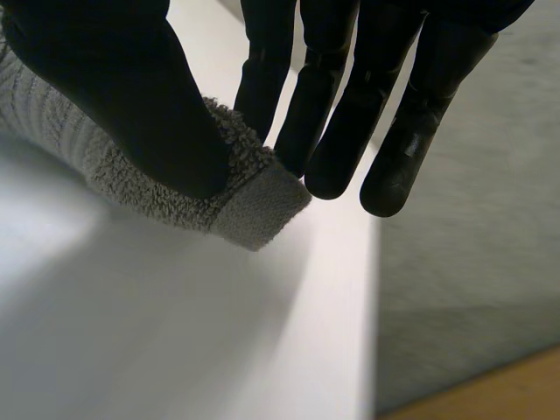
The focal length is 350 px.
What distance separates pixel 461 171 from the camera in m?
0.604

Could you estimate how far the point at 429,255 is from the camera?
692mm

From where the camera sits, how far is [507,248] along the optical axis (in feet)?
2.094

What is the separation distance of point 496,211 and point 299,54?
0.448 m

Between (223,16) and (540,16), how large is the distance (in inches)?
18.15

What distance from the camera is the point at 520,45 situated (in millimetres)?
503

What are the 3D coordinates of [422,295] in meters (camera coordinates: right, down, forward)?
(0.312, 0.190, 0.738)

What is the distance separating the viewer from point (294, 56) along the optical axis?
0.594 meters

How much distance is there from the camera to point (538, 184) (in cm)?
57.6

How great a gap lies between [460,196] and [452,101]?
0.172 metres

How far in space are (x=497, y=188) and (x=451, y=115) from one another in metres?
0.156

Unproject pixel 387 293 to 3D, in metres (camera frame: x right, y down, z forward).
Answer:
(0.243, 0.190, 0.757)

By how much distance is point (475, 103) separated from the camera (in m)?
0.552

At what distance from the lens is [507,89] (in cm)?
53.2

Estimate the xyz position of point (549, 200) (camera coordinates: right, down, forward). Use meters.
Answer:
(0.464, -0.011, 0.581)

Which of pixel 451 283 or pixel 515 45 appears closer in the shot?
pixel 515 45

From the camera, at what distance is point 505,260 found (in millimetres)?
646

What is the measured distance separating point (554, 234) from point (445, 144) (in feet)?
0.822

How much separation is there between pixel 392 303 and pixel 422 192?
269 millimetres
